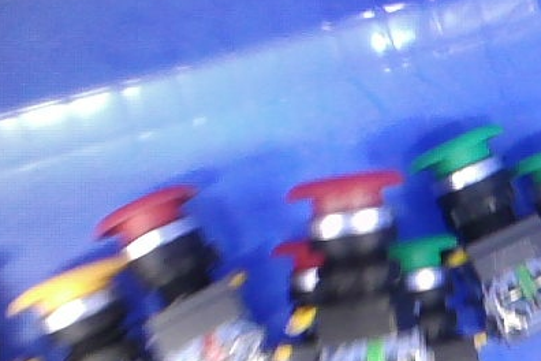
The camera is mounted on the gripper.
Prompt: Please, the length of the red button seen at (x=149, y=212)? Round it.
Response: 4 centimetres.

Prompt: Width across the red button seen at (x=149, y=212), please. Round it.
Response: 1 centimetre.

